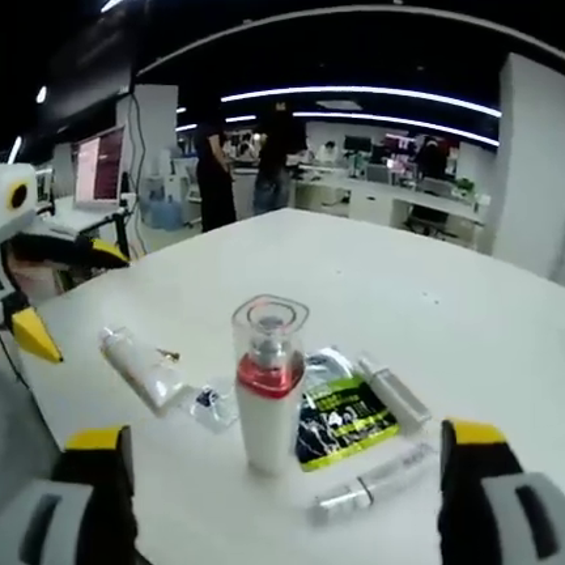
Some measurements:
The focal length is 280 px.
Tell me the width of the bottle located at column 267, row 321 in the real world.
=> 4.2 cm
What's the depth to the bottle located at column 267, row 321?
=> 15.1 cm
